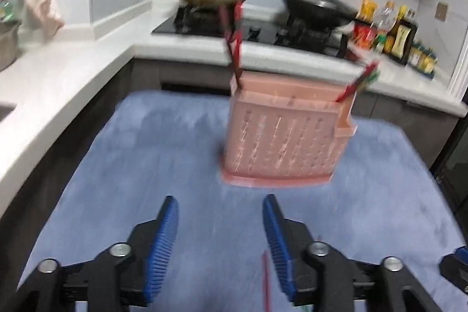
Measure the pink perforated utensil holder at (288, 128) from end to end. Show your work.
Physical size ≈ 16.2 cm
Edge pixels: (284, 186), (297, 78)
Apparent size = √((297 - 284)² + (186 - 78)²) = 109 px
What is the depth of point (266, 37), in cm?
84.5
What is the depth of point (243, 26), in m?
0.939
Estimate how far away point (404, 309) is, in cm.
4.4
